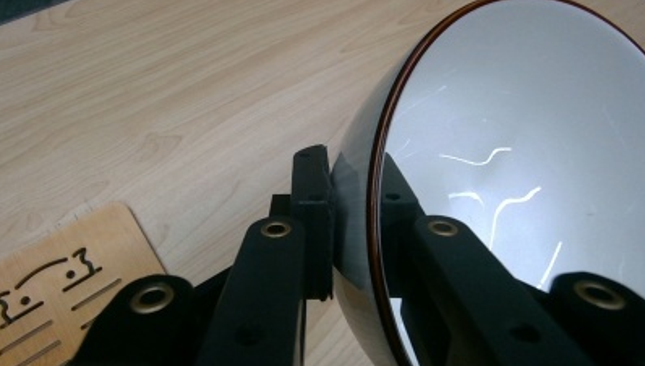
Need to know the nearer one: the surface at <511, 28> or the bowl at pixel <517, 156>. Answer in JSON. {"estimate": "surface at <511, 28>"}
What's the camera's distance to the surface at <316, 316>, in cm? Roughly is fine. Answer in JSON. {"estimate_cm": 26}
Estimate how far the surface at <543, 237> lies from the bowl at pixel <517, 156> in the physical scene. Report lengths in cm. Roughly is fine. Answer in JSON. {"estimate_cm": 4}
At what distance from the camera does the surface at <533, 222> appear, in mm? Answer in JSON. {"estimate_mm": 163}
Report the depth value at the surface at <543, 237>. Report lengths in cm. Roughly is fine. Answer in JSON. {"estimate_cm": 16}
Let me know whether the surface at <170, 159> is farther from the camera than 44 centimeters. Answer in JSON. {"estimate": false}
